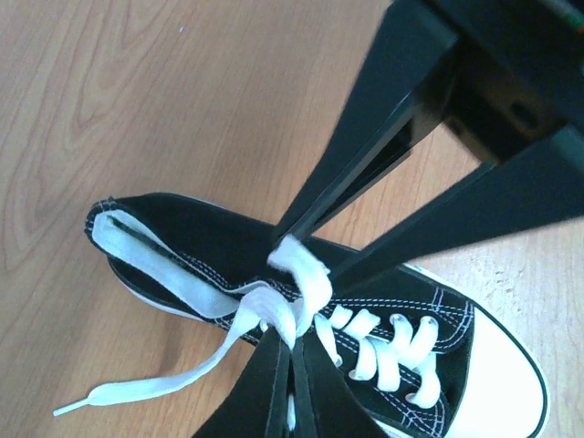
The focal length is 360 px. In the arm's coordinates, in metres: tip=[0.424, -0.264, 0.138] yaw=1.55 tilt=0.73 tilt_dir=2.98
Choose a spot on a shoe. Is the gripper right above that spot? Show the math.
Shoe: pixel (429, 362)
Where the gripper would land: (291, 349)
Offset right in the picture ≈ 0.077 m
Offset up in the picture ≈ -0.011 m
Picture right, in the arm's axes = (cos(yaw), sin(yaw)) = (cos(1.55), sin(1.55)) = (0.021, 1.000)
Picture up, in the arm's axes = (-sin(yaw), cos(yaw)) = (-1.000, 0.021)
Move = offset right × picture right + offset up × picture up = 0.077 × (0.021, 1.000) + (-0.011) × (-1.000, 0.021) = (0.013, 0.077) m
Goal = tip + move = (0.424, -0.264) + (0.013, 0.077) = (0.437, -0.187) m
Distance to move = √(0.013² + 0.077²) = 0.078 m
Lined up (within 0.02 m)? 0.078 ≥ 0.02, so no
